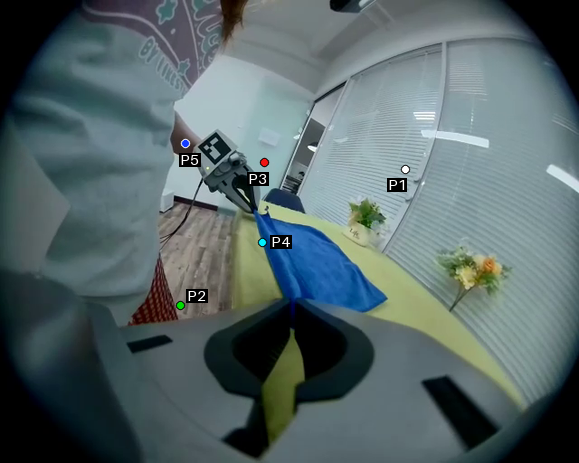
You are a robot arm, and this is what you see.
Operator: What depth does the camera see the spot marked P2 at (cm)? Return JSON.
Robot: {"answer_cm": 67.8}
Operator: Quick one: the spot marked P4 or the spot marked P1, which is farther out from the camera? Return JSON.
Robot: {"answer": "spot marked P1"}
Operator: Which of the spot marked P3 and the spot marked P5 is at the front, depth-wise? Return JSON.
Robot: {"answer": "spot marked P5"}
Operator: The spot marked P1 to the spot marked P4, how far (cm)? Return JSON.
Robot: {"answer_cm": 74.7}
